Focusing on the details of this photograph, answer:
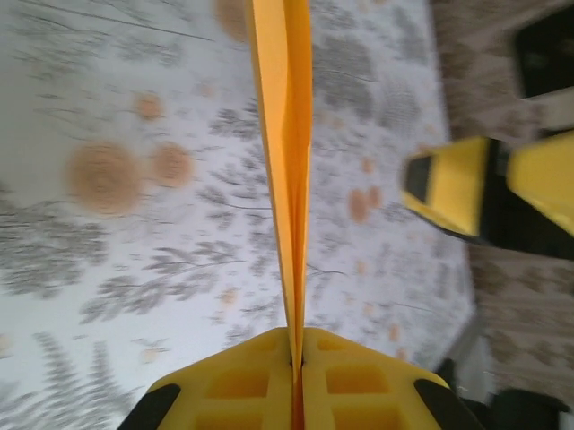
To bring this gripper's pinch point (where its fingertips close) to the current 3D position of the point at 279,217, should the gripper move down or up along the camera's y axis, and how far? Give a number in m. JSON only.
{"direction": "up", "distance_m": 0.034}

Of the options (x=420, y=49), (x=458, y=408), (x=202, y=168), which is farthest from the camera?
(x=420, y=49)

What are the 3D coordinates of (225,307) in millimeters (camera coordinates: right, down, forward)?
(-45, 65, 245)

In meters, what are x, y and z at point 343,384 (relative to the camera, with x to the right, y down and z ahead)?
(0.011, 0.034, 0.071)

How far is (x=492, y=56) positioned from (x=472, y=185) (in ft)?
1.829

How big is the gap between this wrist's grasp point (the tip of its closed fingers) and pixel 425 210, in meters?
0.125

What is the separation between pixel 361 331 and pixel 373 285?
54 mm

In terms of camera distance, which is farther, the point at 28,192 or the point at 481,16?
the point at 481,16

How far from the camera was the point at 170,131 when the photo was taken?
0.226 meters

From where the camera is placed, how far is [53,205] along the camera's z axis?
6.85 inches

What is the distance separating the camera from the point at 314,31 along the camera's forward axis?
1.166ft

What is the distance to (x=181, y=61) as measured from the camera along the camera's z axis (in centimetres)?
23.6

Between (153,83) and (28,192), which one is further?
(153,83)

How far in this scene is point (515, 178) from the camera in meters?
0.121

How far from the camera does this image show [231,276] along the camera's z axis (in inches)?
9.91

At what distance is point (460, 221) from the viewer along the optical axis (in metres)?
0.192

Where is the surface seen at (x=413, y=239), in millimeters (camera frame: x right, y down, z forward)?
(173, 34, 487)

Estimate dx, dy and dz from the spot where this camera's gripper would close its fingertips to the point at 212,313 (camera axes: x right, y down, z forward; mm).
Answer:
(-55, 32, 143)

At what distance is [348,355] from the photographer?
0.238 ft

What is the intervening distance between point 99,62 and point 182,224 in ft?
0.344

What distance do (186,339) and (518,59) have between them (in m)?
0.258

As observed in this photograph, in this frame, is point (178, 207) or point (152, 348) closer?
point (152, 348)

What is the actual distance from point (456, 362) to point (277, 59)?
630 millimetres

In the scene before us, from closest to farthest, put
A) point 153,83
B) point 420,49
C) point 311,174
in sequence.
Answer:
point 153,83, point 311,174, point 420,49

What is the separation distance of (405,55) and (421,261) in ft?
1.020

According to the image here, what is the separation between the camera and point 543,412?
37.3cm

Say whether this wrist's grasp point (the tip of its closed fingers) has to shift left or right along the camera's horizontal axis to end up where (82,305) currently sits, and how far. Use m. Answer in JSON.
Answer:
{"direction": "left", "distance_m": 0.109}
